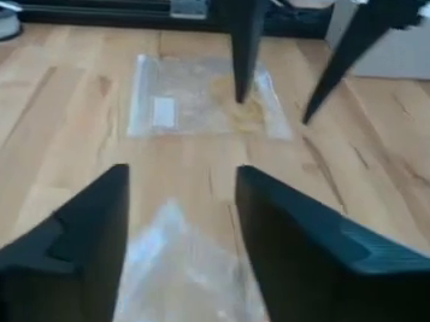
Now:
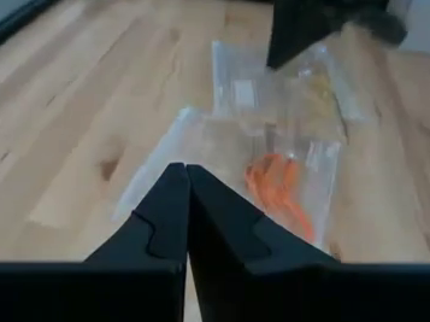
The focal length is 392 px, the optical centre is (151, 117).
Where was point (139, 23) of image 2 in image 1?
[55, 70]
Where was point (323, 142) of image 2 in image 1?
hidden
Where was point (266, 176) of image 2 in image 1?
hidden
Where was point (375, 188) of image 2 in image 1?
hidden
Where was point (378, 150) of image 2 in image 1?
[379, 214]
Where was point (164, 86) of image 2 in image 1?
[101, 159]
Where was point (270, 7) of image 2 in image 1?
[205, 34]
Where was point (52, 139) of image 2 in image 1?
out of view
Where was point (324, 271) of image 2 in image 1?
on the gripper
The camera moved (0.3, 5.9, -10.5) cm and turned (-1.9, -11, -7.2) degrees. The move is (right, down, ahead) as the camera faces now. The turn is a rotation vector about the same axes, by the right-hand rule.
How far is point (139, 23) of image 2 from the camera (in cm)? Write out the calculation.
In image 1: (55, 70)
Lens distortion: small
With the camera's turn undone = (55, 70) rotated by (1.9, 11, 7.2) degrees = (139, 51)
Disparity in y = 51 - 23 = 28 px
Pixels from centre = 51 - 117 = -66 px
Depth = (focal length * move down - pixels from centre * move ahead) / disparity = (392 * 5.9 - (-66) * (-10.5)) / 28 = (2312.8 - 693) / 28 = 1619.8 / 28 = 57.9 cm
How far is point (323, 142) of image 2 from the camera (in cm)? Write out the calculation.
In image 1: hidden, so can't triangulate
Depth ≈ 37.6 cm
